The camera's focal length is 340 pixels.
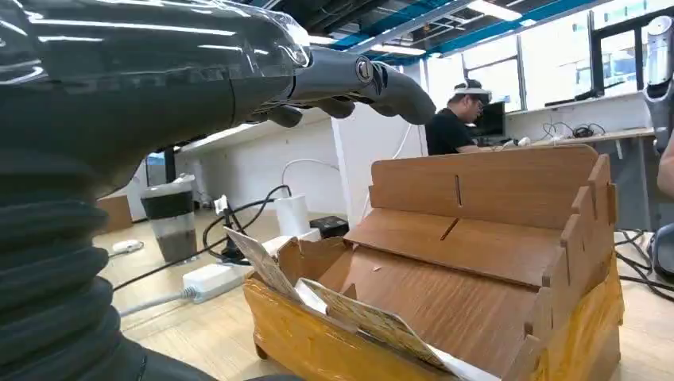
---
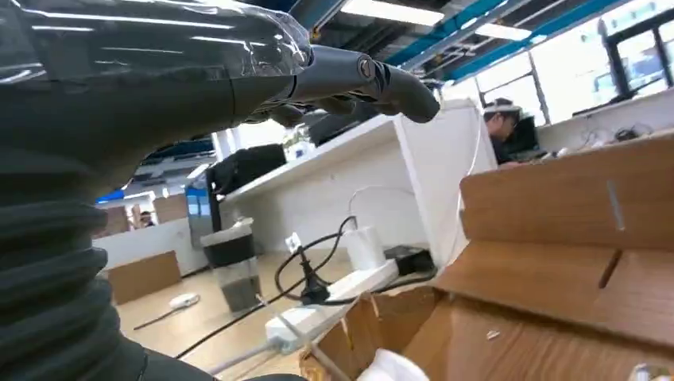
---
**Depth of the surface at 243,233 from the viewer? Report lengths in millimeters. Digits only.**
760

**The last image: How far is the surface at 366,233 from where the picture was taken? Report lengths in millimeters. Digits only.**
590

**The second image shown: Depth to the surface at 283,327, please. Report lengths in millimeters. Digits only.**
456

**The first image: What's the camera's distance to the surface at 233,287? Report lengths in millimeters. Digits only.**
492

